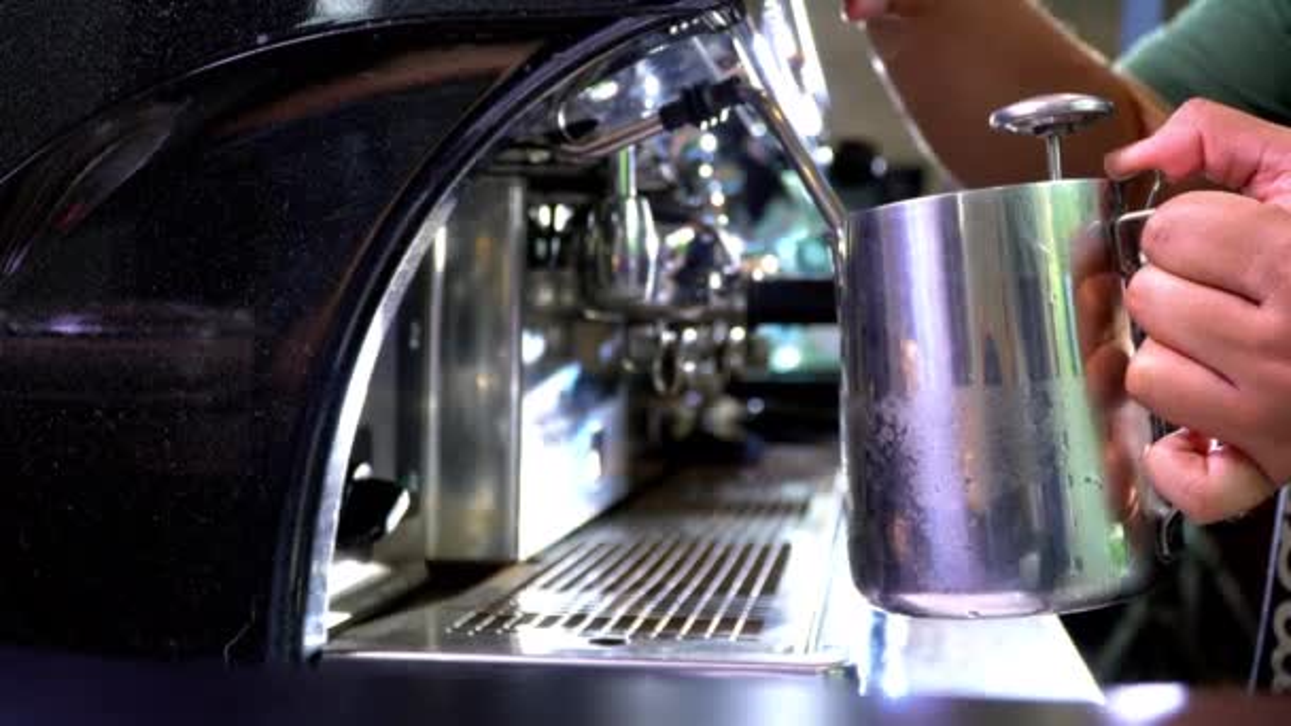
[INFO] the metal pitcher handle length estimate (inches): 5
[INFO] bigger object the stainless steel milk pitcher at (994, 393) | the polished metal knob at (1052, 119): stainless steel milk pitcher
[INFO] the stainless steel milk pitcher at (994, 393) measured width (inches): 4
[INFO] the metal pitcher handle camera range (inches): 22
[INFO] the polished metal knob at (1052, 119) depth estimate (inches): 22
